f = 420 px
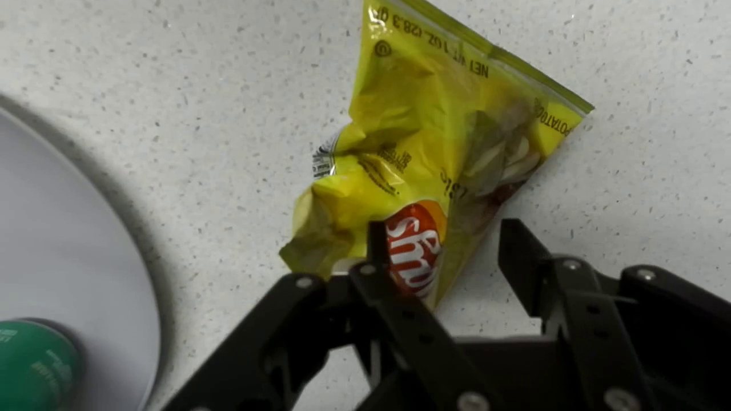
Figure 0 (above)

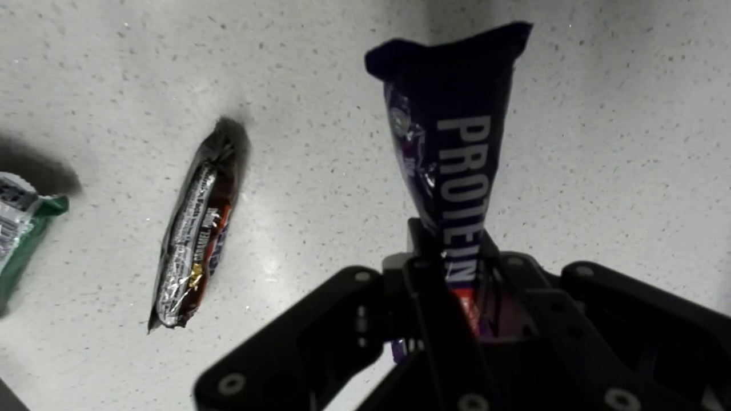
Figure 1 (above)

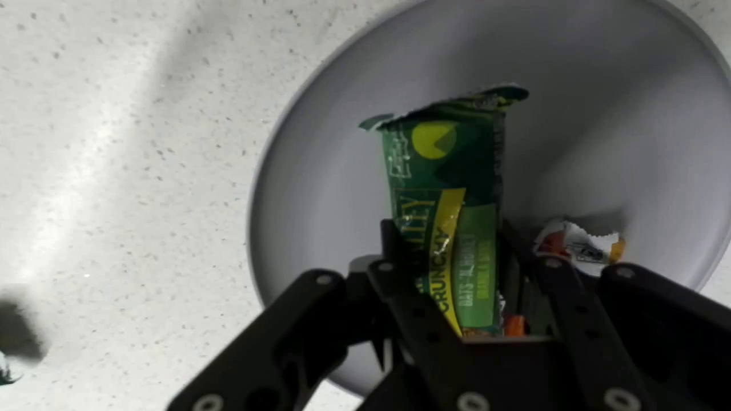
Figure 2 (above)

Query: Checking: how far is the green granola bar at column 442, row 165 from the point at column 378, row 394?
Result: 8.1 cm
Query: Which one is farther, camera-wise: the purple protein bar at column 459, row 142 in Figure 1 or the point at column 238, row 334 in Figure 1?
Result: the point at column 238, row 334 in Figure 1
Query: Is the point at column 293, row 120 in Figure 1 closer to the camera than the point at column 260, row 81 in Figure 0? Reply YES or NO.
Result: NO
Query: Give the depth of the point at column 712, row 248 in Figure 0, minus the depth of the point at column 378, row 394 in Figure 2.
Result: 17.7 cm
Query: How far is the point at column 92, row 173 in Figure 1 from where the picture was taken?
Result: 23.6 cm
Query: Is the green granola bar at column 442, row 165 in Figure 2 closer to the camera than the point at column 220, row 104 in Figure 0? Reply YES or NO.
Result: YES
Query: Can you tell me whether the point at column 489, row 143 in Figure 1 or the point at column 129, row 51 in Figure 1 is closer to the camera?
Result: the point at column 489, row 143 in Figure 1
